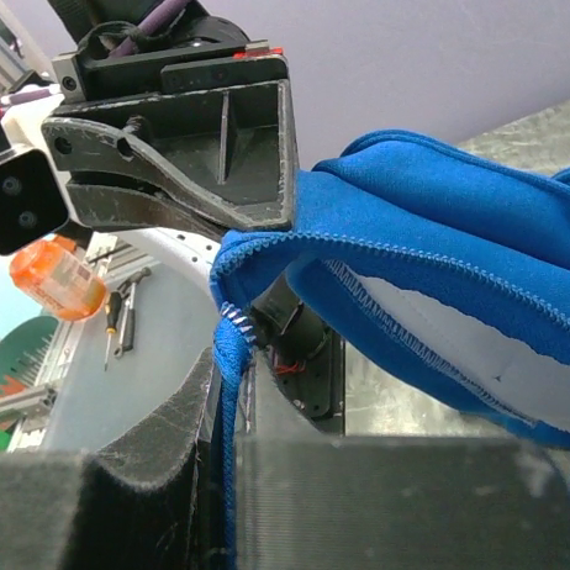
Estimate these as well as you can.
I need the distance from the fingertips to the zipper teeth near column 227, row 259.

The zipper teeth near column 227, row 259 is 1.1 in away.

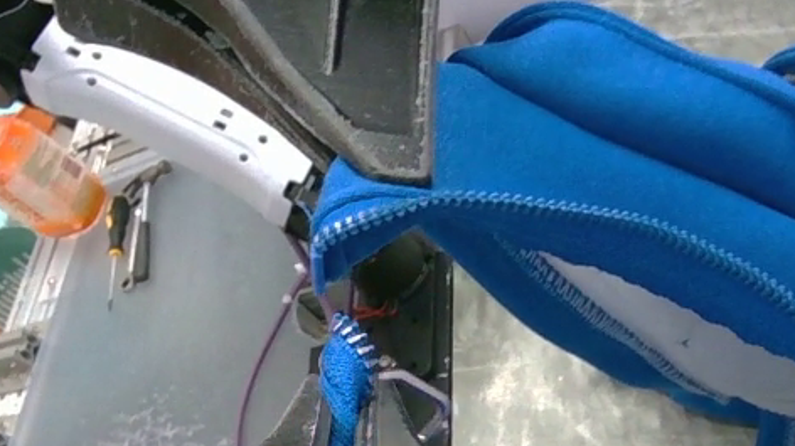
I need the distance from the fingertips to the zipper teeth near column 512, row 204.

The zipper teeth near column 512, row 204 is 2.0 in away.

